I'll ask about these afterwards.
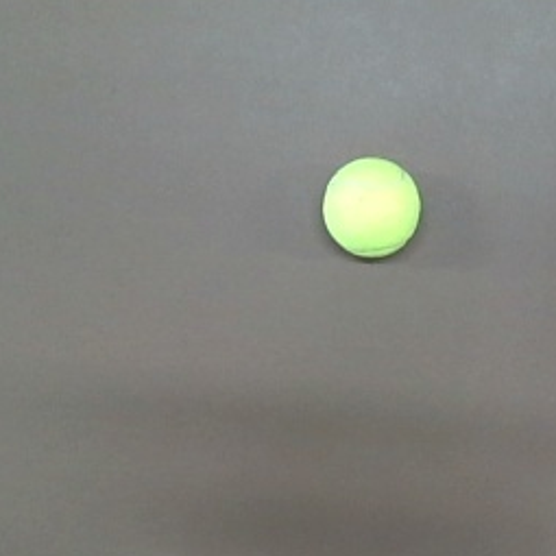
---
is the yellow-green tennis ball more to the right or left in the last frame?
Right.
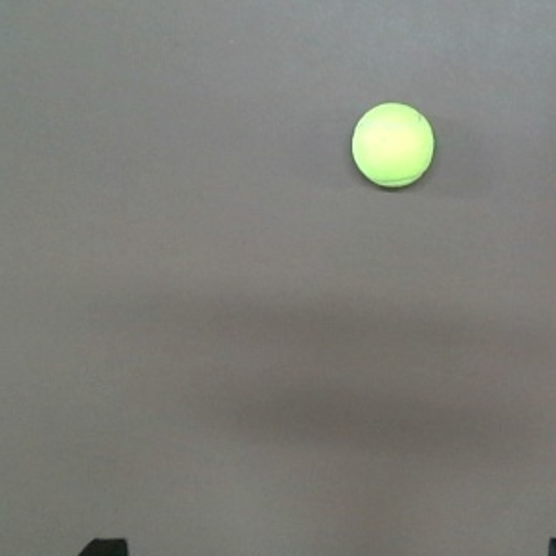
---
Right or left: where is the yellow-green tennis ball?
Right.
